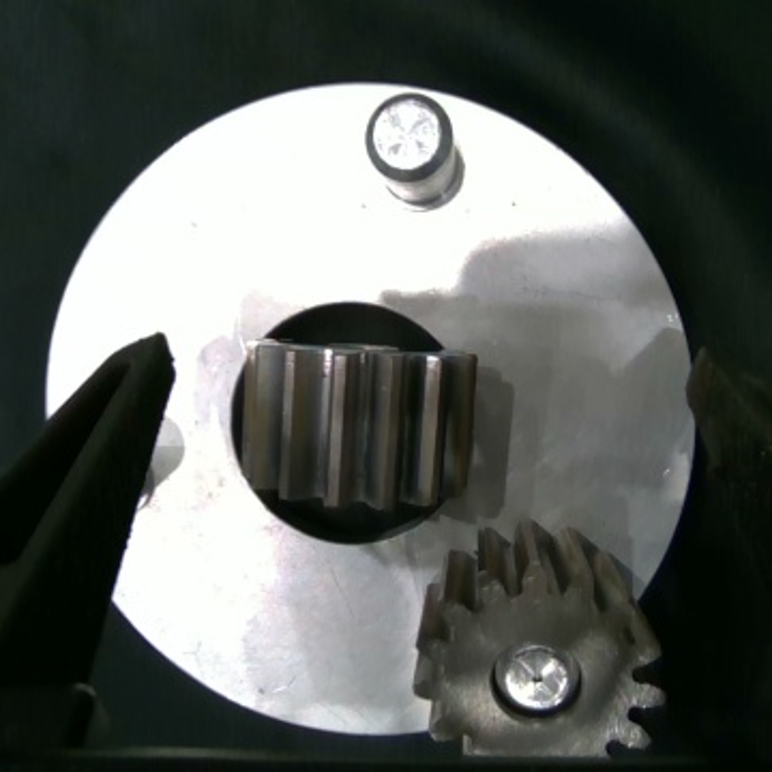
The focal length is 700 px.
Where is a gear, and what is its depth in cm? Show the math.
Pixel: (537, 642)
Edges: (418, 635), (658, 642)
Size in pixels = √((658 - 418)² + (642 - 635)²) = 240 px
Physical size ≈ 3.8 cm
Distance from the camera = focal length × physical size / size in pixels = 700 × 3.8 / 240 = 11.1 cm
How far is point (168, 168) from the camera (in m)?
0.137
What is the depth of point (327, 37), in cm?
13.9
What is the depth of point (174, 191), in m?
0.137
